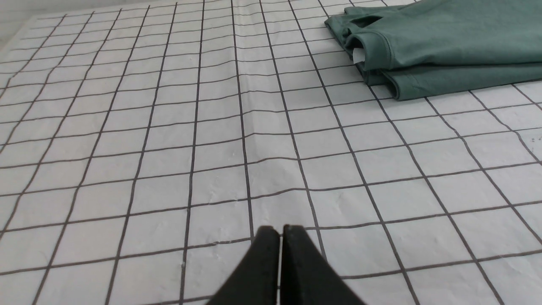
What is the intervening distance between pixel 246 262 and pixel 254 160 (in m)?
0.25

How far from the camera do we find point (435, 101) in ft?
1.29

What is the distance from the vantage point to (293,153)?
34.2 cm

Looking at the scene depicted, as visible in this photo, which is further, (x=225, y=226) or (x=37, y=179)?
(x=37, y=179)

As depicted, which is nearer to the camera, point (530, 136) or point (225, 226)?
point (225, 226)

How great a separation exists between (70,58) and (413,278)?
0.51 metres

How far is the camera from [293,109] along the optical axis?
397mm

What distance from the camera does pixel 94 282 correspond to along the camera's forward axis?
0.848ft

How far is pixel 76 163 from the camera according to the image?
1.167 ft

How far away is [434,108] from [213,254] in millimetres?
263

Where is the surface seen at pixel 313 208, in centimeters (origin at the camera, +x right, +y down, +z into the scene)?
(3.1, 3.9, 29.1)

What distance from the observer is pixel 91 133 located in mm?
391

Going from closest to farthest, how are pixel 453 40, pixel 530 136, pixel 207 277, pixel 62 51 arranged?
pixel 207 277 → pixel 530 136 → pixel 453 40 → pixel 62 51

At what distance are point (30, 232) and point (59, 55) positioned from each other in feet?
1.11

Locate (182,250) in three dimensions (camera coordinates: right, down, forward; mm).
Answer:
(-64, 67, 272)

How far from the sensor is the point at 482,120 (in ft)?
1.20

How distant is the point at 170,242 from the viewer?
0.28 meters

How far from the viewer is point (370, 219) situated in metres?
0.28

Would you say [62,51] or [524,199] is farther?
[62,51]

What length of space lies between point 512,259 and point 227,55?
38.9cm

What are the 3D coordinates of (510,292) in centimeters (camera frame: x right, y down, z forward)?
(14.4, 8.2, 23.2)

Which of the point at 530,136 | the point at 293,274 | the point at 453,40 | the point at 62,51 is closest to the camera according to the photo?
the point at 293,274

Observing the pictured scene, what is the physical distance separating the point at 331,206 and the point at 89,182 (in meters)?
0.21
